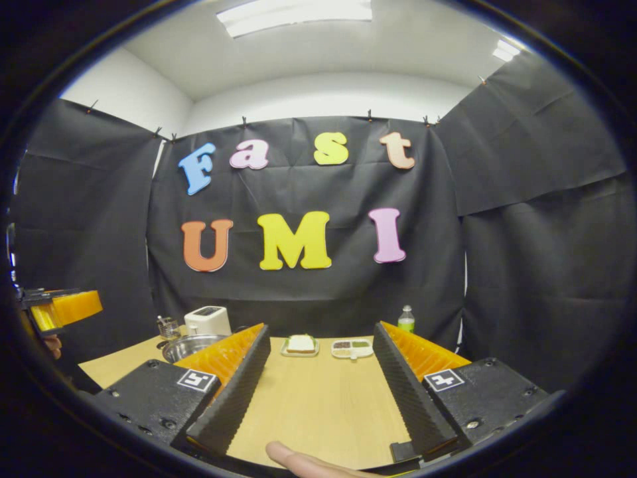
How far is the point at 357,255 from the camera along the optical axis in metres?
1.045

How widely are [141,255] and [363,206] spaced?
1.254 m

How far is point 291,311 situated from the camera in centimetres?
100.4

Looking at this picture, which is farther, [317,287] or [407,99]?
[407,99]

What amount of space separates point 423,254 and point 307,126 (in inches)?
42.64

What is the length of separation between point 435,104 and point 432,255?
1.542 m

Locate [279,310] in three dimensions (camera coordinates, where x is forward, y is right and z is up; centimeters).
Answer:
(100.4, -19.4, -40.3)

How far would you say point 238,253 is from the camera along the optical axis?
1.048 meters

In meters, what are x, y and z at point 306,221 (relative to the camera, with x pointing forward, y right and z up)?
(1.079, -0.059, 0.101)

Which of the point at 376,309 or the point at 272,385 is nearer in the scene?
the point at 272,385

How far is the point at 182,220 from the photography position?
1.044m

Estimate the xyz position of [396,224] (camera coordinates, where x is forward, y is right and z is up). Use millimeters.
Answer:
(1046, 399, 88)

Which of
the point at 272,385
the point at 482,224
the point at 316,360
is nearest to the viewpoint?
the point at 272,385

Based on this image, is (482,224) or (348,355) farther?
(482,224)

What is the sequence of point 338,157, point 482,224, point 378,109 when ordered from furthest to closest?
point 378,109
point 338,157
point 482,224

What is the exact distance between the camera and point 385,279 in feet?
3.358

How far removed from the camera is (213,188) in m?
1.090

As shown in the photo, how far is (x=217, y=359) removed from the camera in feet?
0.281

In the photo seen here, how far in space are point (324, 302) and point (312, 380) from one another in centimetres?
51.3

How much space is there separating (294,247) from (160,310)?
0.943 meters

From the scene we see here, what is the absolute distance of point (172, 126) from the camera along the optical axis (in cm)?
129.0

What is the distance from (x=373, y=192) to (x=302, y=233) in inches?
17.23

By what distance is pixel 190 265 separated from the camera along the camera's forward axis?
101.4 cm
